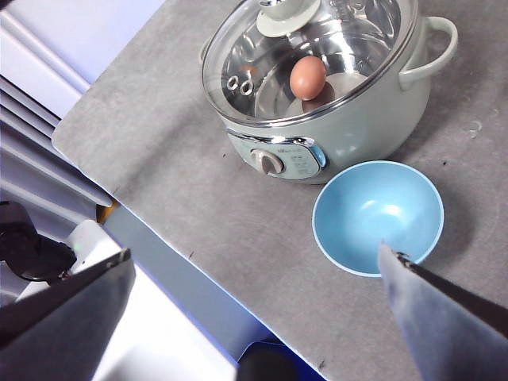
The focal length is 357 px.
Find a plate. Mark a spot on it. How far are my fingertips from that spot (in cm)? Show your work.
Where the fingertips would meet: at (260, 258), depth ≈ 13.4 cm
Plate: at (378, 217), depth ≈ 38.9 cm
Forward = object depth - fingertip depth = 38.9 - 13.4 = 25.5 cm
Right of the fingertips ≈ 12.9 cm
Down from the fingertips ≈ 0.4 cm
Straight-line distance = sqrt(forward^2 + right^2 + down^2) = sqrt(25.5^2 + 12.9^2 + 0.4^2) = 28.6 cm
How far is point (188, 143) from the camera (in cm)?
59.5
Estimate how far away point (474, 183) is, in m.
0.37
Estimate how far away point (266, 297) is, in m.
0.41
